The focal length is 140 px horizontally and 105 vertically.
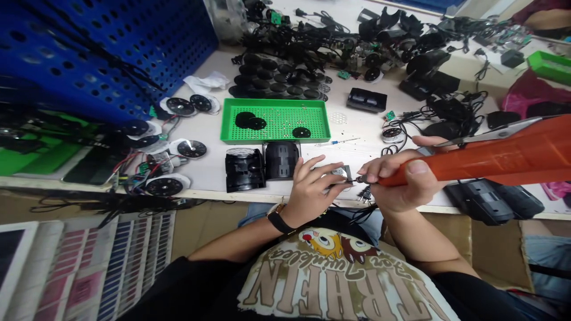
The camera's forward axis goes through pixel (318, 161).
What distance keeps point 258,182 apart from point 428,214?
1.882 feet

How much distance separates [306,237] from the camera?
23.6 centimetres

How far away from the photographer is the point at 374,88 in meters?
0.473

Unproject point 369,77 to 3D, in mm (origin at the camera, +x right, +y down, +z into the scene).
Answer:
(165, -357, 461)

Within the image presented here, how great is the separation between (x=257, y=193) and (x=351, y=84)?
507 millimetres

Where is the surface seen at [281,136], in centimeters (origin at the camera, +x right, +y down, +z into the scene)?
(-9.3, -8.5, 35.8)

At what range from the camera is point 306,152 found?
35.9cm

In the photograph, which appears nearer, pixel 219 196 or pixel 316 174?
pixel 316 174

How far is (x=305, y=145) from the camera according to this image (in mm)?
366

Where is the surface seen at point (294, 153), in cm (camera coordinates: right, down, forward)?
(-5.4, -2.4, 32.5)

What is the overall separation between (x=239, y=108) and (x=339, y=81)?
32.7cm

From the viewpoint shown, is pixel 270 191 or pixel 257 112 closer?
pixel 270 191

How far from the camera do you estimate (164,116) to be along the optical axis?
1.039ft

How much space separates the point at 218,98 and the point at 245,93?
7.0 centimetres

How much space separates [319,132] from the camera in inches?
14.76

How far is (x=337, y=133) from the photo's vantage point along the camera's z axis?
39.2cm

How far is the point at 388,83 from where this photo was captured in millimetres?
491

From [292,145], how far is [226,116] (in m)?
0.181

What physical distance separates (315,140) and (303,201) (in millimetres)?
212

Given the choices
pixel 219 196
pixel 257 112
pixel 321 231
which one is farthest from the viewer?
pixel 257 112

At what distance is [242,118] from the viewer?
1.183 feet

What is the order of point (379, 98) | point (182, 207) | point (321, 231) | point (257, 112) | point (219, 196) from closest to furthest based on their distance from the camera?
point (321, 231)
point (219, 196)
point (257, 112)
point (379, 98)
point (182, 207)

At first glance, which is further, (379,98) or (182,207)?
(182,207)
